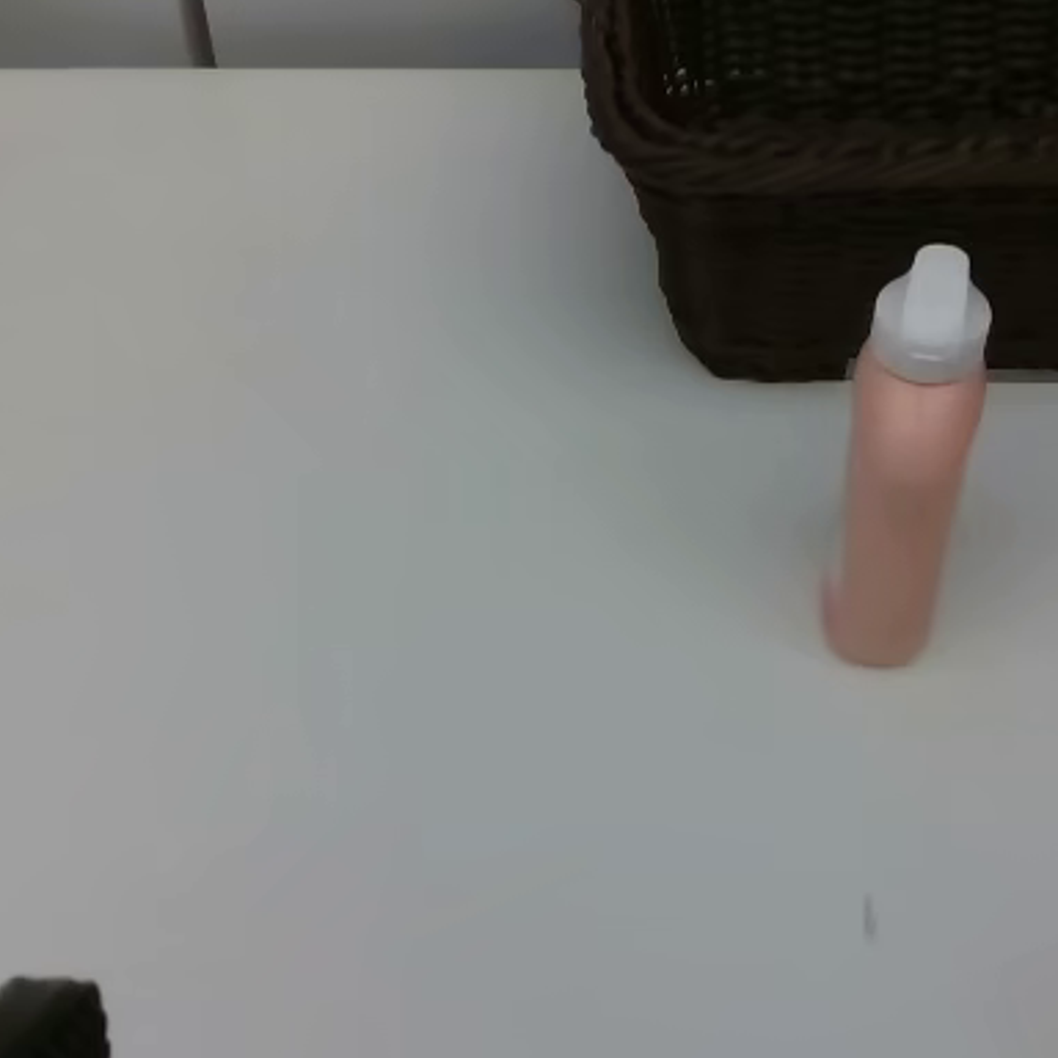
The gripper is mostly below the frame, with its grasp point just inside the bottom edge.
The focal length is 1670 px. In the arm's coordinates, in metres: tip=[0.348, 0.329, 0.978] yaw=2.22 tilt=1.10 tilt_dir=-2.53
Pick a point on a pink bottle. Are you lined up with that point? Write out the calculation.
Pink bottle: pixel (918, 370)
Going straight down, the gripper lands: below the image
Error right in the image: about 0.081 m
Error up in the image: about 0.239 m
Image right, in the arm's axes = (cos(yaw), sin(yaw)) = (cos(2.22), sin(2.22)) = (-0.605, 0.797)
Image up, in the arm's axes = (-sin(yaw), cos(yaw)) = (-0.797, -0.605)
Move = error right * image right + error up * image up = 0.081 * (-0.605, 0.797) + 0.239 * (-0.797, -0.605) = (-0.239, -0.080) m
New position = tip + move = (0.348, 0.329) + (-0.239, -0.080) = (0.109, 0.249) m
Distance to move = sqrt((-0.239)^2 + (-0.080)^2) = 0.252 m
Lined up (within 0.02 m)? 0.252 >= 0.02, so no
